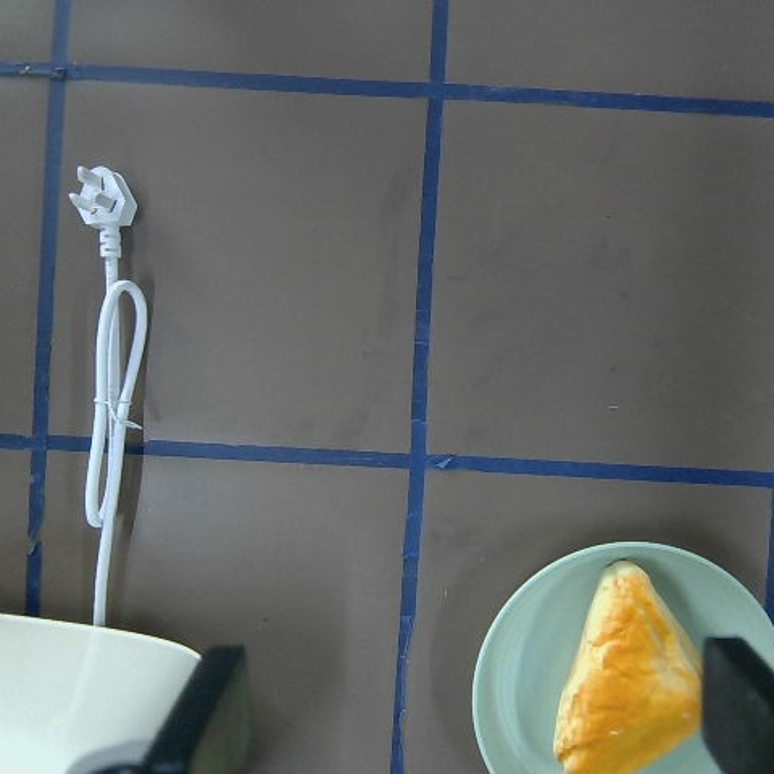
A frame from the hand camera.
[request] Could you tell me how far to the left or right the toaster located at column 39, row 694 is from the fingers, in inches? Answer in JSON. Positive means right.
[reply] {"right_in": -8.9}
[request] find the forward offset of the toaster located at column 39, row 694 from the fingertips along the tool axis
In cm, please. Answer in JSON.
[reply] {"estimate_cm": 25.3}
